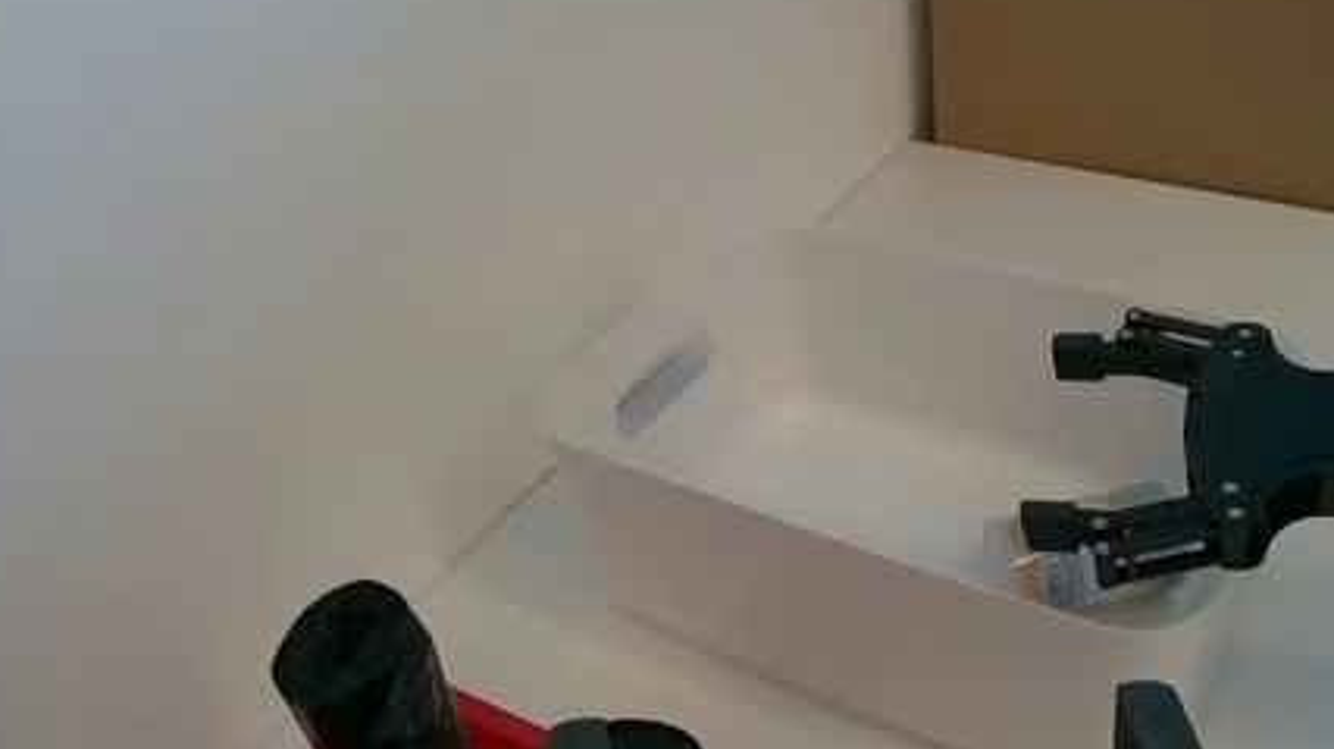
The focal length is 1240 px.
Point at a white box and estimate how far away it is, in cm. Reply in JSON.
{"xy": [796, 434], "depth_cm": 68.4}
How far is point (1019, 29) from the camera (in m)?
0.901
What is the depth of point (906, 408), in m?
0.664
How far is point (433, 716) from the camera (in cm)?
38.3
